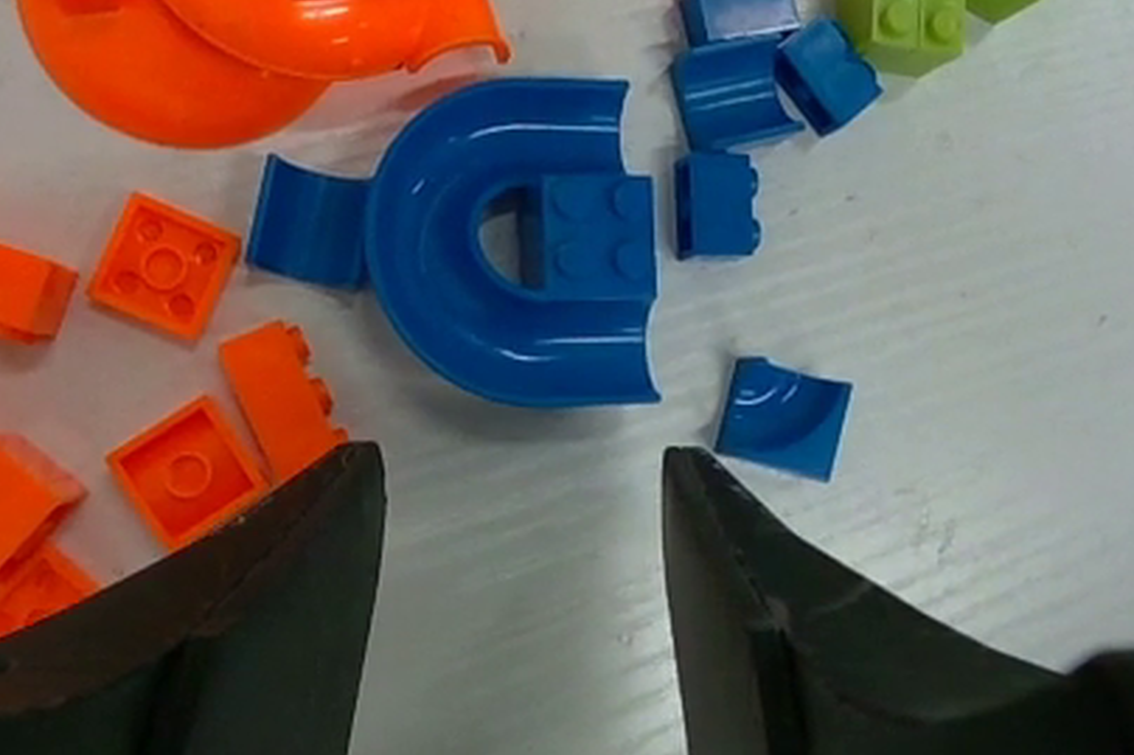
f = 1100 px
Q: Should the tiny blue brick at column 832, row 82 be moved right or left so that it lands in the horizontal middle of the photo?
A: left
Q: Is the tiny blue brick at column 832, row 82 too wide for a 1 inch grip? Write 1 for yes and 0 for no.
A: 0
